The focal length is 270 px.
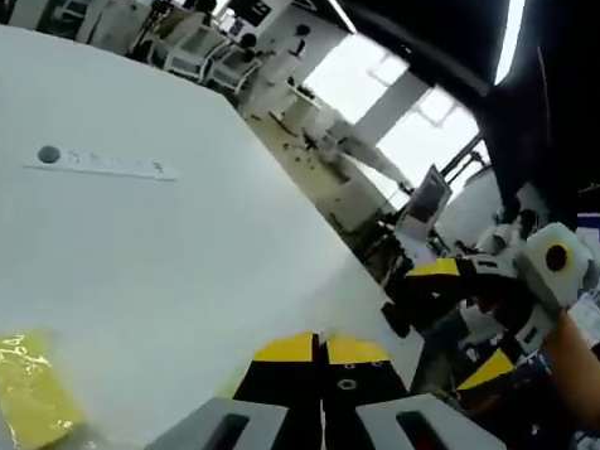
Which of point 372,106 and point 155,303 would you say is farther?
point 372,106

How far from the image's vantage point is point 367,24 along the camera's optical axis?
404.5 cm

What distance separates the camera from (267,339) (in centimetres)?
34.3

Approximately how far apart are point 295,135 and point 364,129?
4.296ft

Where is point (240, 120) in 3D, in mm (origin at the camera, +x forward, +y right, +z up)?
(940, -232, 392)

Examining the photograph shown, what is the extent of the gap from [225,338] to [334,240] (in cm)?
49.2

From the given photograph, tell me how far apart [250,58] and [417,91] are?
3263 mm

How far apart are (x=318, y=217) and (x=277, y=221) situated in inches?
8.01

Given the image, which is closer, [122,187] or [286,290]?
[122,187]

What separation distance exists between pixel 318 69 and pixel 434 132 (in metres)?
2.718

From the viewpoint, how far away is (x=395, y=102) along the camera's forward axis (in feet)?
14.404

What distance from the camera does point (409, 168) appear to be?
4413 millimetres

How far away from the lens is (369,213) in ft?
7.755

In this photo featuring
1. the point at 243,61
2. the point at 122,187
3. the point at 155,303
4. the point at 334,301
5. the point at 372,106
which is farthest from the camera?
the point at 372,106

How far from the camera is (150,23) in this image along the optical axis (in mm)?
2098

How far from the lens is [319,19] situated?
15.528 feet

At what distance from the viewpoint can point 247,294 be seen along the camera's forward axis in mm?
382

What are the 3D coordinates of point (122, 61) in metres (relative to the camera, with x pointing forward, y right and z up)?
(0.592, -0.585, 0.505)

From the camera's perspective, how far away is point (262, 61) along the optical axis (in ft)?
9.293

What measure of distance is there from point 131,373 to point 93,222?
18.9cm

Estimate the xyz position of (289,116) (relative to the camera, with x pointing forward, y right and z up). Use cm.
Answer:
(457.7, -21.7, 196.2)

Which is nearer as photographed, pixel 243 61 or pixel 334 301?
pixel 334 301

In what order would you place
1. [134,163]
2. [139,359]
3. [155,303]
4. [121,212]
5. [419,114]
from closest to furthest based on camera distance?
[139,359]
[155,303]
[121,212]
[134,163]
[419,114]
